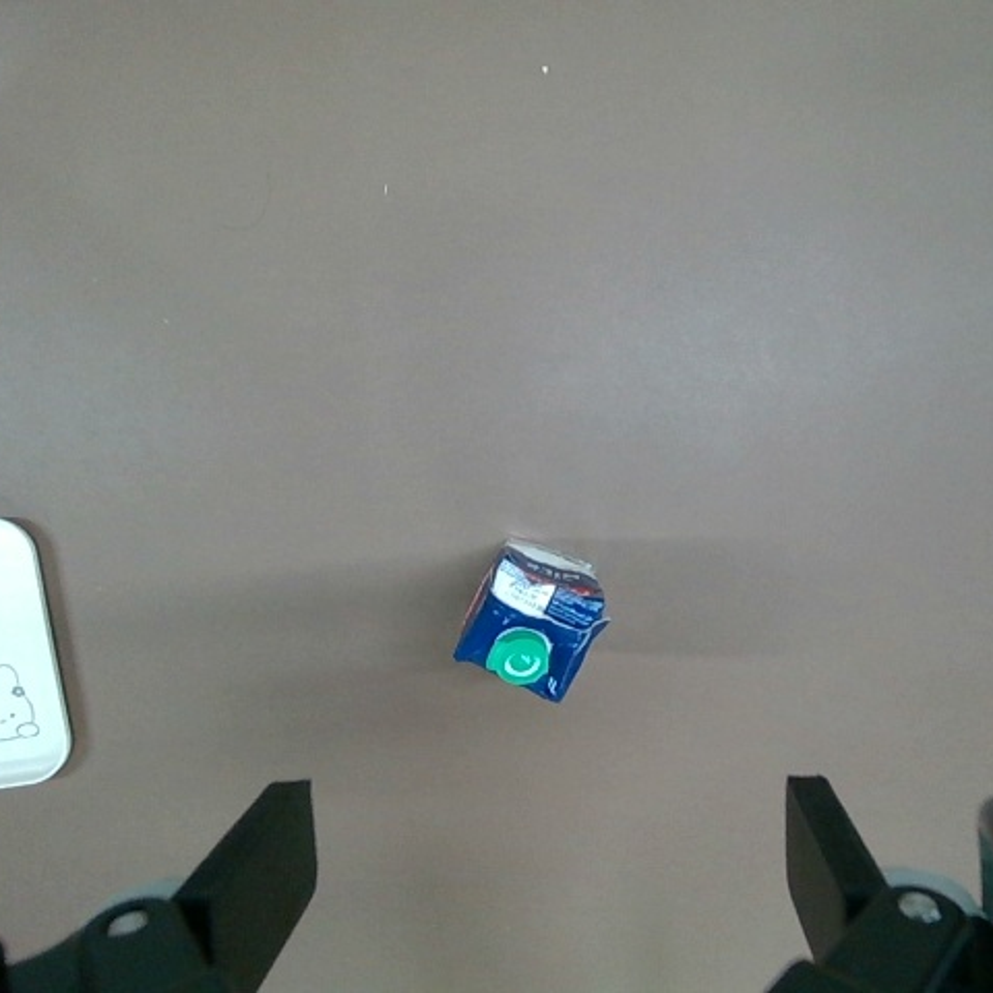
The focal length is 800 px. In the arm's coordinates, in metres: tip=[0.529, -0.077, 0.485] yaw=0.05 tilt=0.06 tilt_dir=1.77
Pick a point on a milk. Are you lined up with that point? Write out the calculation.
Milk: pixel (528, 640)
Going straight down, the gripper lands at: (590, 540)
Offset right in the image ≈ -0.032 m
Offset up in the image ≈ -0.034 m
Image right, in the arm's axes = (cos(yaw), sin(yaw)) = (cos(0.05), sin(0.05)) = (0.999, 0.050)
Image up, in the arm's axes = (-sin(yaw), cos(yaw)) = (-0.050, 0.999)
Move = offset right × image right + offset up × image up = -0.032 × (0.999, 0.050) + (-0.034) × (-0.050, 0.999) = (-0.030, -0.036) m
Target = tip + move = (0.529, -0.077) + (-0.030, -0.036) = (0.499, -0.113) m
Length of the move = √((-0.030)² + (-0.036)²) = 0.047 m
Lined up (within 0.02 m)? 0.047 ≥ 0.02, so no
